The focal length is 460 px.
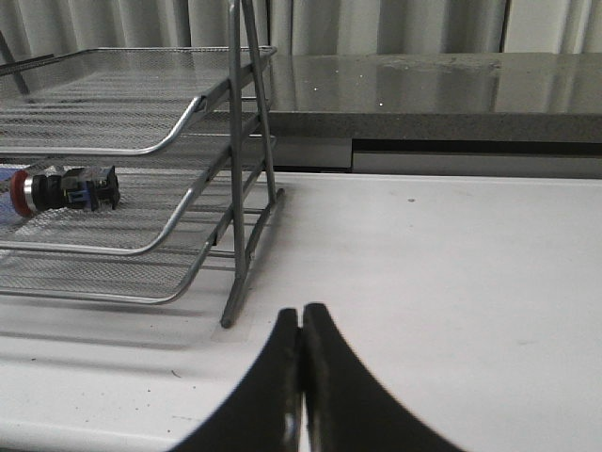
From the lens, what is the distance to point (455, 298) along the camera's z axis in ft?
1.402

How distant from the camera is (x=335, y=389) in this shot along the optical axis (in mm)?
76

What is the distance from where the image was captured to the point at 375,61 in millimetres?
1095

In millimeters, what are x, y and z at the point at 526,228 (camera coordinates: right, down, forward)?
(264, 15, 540)

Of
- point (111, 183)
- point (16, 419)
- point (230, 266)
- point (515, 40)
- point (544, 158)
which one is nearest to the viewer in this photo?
point (16, 419)

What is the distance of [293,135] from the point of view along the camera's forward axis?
0.689m

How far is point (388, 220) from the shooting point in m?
0.564

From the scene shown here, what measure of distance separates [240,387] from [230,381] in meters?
0.286

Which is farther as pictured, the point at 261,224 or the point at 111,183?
the point at 261,224

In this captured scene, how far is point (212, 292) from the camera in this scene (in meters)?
0.443

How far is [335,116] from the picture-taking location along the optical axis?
666 millimetres

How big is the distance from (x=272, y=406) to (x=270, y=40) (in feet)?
4.320

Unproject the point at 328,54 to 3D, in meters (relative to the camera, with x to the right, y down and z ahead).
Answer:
(0.085, -0.444, 1.284)

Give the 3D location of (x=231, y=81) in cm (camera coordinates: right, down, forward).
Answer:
(-5.6, -11.3, 39.4)

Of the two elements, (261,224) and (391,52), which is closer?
(261,224)

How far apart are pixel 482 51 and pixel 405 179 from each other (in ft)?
2.397

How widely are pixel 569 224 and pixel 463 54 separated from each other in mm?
773

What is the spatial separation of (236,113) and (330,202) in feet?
0.790

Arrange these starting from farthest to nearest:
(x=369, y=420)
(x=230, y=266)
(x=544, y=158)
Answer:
1. (x=544, y=158)
2. (x=230, y=266)
3. (x=369, y=420)

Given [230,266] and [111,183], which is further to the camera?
[230,266]

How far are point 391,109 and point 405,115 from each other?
0.089ft

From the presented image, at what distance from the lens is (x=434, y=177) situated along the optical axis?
26.73 inches

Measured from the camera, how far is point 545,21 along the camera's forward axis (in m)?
1.143
